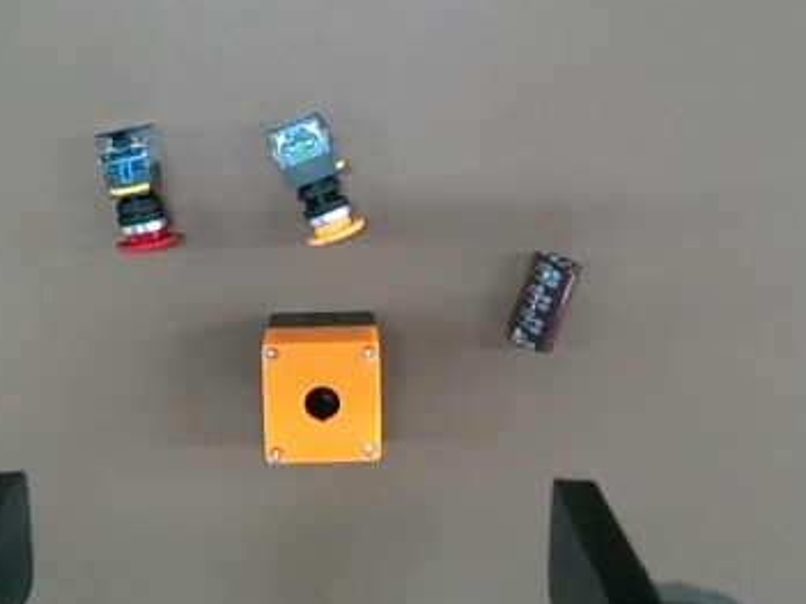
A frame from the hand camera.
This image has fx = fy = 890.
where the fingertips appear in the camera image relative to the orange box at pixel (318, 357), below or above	below
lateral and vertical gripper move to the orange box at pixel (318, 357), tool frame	left 1 centimeter; down 9 centimeters
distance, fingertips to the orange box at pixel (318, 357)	38 centimeters
